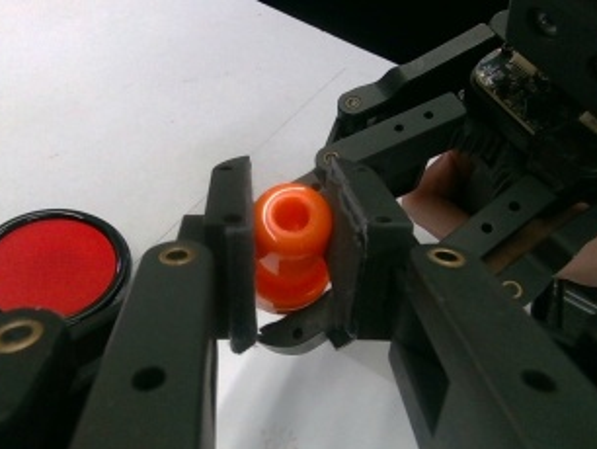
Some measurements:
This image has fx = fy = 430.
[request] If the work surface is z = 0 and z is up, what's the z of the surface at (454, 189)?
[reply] 8.4 centimetres
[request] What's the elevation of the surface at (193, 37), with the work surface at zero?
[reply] 0.0 centimetres
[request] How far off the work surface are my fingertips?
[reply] 10.5 centimetres
